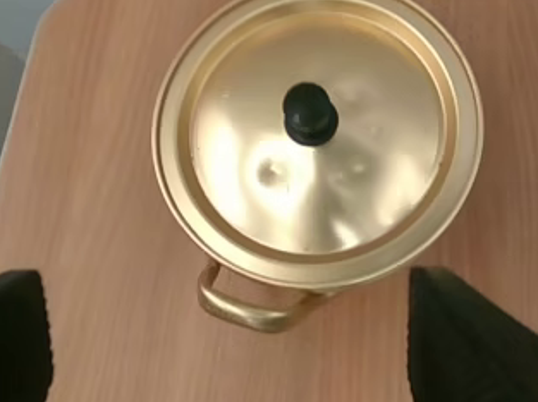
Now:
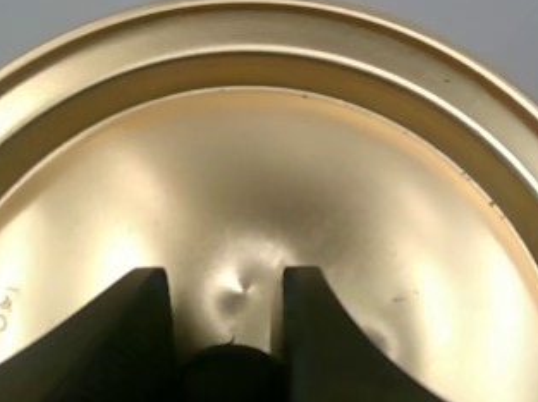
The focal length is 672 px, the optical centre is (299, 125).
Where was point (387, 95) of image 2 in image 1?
moved
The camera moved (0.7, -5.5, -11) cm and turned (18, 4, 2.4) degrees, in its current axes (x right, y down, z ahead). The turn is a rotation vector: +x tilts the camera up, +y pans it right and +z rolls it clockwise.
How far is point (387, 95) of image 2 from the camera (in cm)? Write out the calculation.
Same point in image 1: it moved, so can't triangulate
Depth ≈ 14.5 cm
